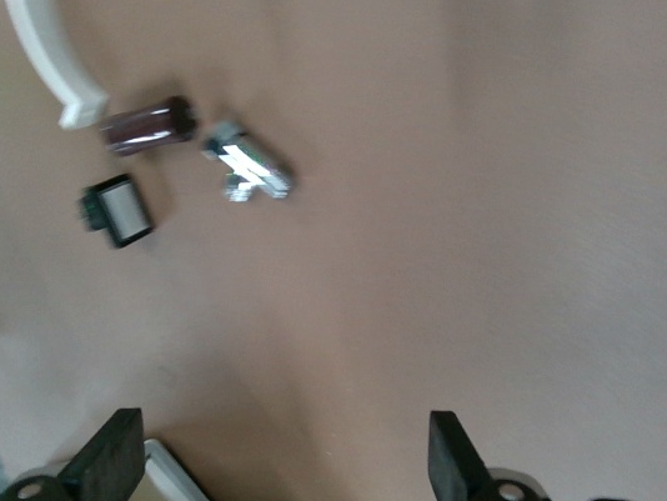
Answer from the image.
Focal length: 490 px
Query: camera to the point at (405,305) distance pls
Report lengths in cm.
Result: 31.9
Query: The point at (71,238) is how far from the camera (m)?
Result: 0.433
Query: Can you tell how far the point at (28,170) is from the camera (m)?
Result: 0.416
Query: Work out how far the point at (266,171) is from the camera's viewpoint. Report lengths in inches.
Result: 11.5
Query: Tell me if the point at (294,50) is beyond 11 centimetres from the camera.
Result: Yep.
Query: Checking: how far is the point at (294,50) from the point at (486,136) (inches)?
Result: 4.6
